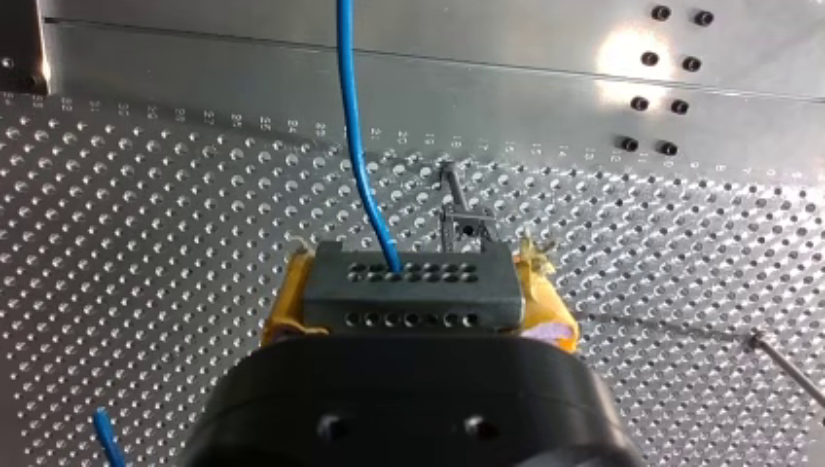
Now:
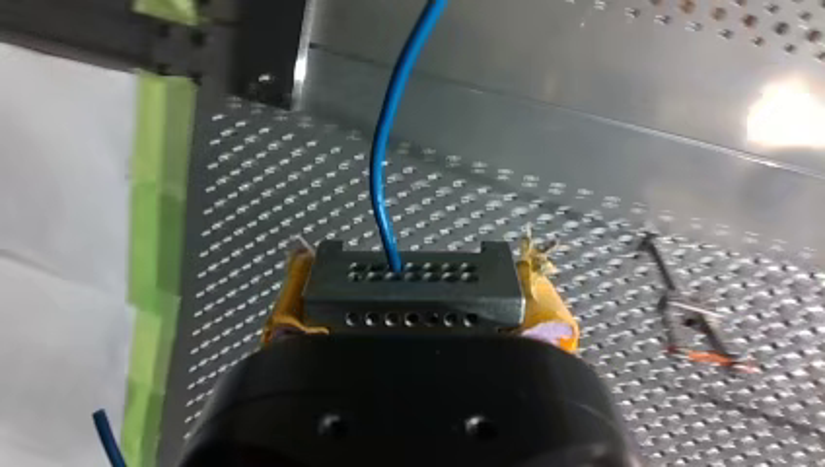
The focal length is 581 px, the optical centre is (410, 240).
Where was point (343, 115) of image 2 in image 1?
[103, 87]
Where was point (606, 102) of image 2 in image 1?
[368, 33]
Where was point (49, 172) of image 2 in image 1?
out of view
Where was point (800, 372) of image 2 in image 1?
[604, 267]
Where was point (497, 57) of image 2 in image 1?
[249, 0]
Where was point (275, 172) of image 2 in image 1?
[45, 162]
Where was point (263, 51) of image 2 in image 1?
out of view
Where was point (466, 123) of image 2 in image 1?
[236, 75]
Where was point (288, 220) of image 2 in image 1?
[73, 213]
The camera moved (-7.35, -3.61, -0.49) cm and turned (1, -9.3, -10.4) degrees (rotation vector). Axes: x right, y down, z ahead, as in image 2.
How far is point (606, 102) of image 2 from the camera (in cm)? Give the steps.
Match in image 1: (368, 33)
Lens distortion: small
With the camera's turn undone = (368, 33) rotated by (-1, 9.3, 10.4) degrees = (499, 47)
Parallax in x = 499 - 606 = -107 px
Pixels from centre = 499 - 410 = 89 px
Depth = (focal length * move right - pixels from centre * move ahead) / parallax = (581 * (-7.35) - 89 * (-0.49)) / (-107) = (-4270.35 - (-43.61)) / (-107) = -4226.74 / (-107) = 39.5 cm
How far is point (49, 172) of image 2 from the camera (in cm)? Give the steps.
Match in image 1: out of view, so can't triangulate
Depth ≈ 52.6 cm
